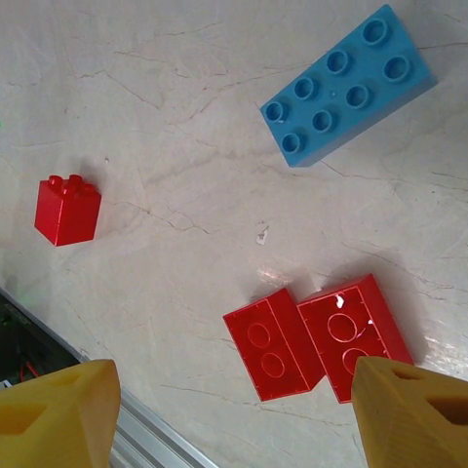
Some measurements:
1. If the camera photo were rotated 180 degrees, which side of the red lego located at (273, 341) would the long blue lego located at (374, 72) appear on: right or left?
left
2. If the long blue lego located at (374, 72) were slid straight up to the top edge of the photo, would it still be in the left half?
no
